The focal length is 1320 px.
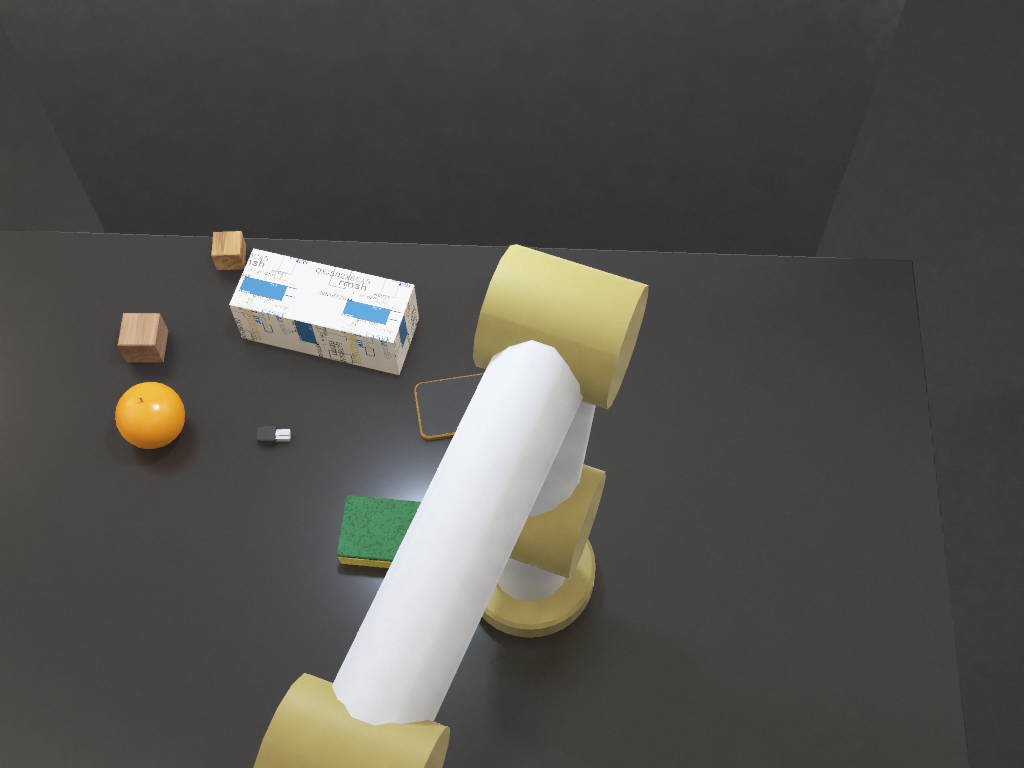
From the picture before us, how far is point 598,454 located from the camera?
1437mm

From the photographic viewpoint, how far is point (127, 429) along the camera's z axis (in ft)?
4.583

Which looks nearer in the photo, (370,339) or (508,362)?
(508,362)

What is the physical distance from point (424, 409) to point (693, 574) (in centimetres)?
34.3

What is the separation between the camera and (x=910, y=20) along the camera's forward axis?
2.953m

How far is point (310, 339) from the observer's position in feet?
4.803

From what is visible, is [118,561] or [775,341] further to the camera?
[775,341]

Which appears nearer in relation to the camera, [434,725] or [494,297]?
[434,725]

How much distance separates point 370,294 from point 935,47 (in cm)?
194.3

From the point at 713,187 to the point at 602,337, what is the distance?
43.42 inches

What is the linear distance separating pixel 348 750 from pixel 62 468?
0.675 meters

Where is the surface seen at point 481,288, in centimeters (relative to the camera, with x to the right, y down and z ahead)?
(-3.6, -11.1, 153.7)

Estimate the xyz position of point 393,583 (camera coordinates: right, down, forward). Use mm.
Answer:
(-86, 144, 952)

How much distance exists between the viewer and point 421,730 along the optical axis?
36.13 inches

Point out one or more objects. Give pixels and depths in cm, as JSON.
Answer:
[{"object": "plug", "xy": [272, 435], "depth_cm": 143.7}, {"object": "cube", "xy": [143, 337], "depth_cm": 146.2}]

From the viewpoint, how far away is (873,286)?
1.534 metres

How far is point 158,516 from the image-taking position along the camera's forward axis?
55.40 inches

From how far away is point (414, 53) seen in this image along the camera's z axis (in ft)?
5.876
